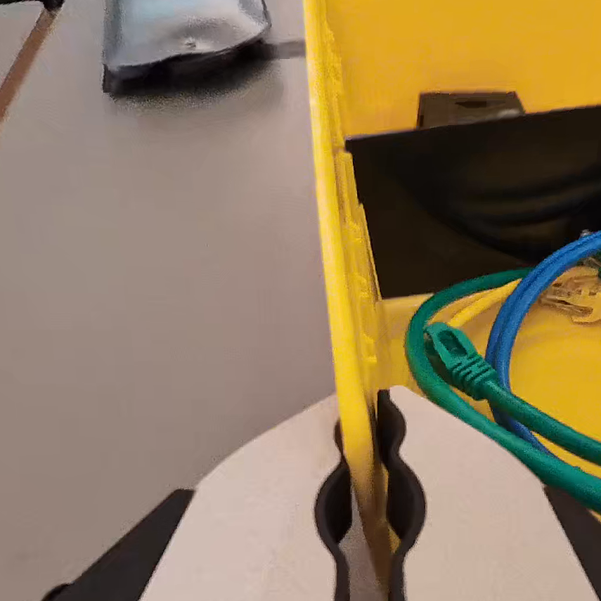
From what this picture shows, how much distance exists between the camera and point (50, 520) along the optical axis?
225mm

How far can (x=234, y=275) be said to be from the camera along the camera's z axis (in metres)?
0.306

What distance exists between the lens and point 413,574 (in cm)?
7.0

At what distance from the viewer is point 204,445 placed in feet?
0.771

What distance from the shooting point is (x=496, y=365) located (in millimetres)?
197

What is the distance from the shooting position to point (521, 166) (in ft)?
0.704

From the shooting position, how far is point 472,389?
0.161 meters

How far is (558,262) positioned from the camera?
0.209 metres
